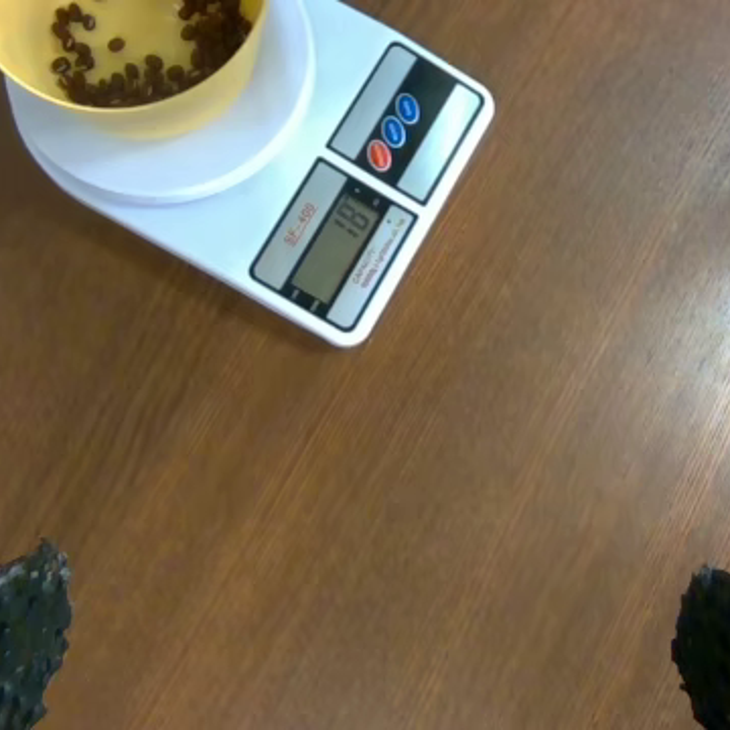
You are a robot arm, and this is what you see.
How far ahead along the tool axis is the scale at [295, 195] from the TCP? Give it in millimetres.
244 millimetres along the approach axis.
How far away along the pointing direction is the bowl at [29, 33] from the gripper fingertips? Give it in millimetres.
Approximately 243 millimetres.
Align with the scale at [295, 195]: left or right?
Easy: left.
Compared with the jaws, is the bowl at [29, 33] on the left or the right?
For the bowl at [29, 33], it's left.
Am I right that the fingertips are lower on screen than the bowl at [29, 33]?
Yes.
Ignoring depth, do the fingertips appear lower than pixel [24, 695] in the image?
No.
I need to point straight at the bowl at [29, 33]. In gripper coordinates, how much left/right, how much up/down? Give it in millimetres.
Move 152 millimetres to the left and 77 millimetres up.
